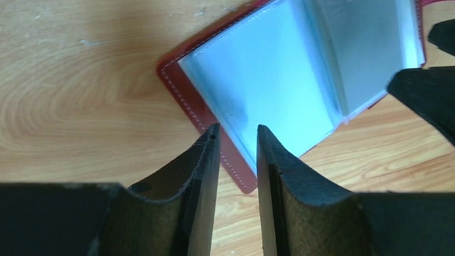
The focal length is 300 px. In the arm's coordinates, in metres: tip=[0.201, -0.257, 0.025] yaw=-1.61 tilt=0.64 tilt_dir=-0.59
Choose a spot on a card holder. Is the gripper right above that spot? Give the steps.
Card holder: pixel (289, 67)
Where the gripper would land: (229, 119)
Offset right in the picture ≈ 0.035 m
Offset up in the picture ≈ 0.027 m
Picture right, in the arm's axes = (cos(yaw), sin(yaw)) = (cos(-1.61), sin(-1.61)) = (-0.039, -0.999)
Picture up, in the arm's axes = (-sin(yaw), cos(yaw)) = (0.999, -0.039)
Move = offset right * picture right + offset up * picture up = 0.035 * (-0.039, -0.999) + 0.027 * (0.999, -0.039) = (0.026, -0.036) m
Target = tip + move = (0.201, -0.257) + (0.026, -0.036) = (0.227, -0.293) m
Length of the move = sqrt(0.026^2 + (-0.036)^2) = 0.044 m
Lined up (within 0.02 m)? 0.044 >= 0.02, so no
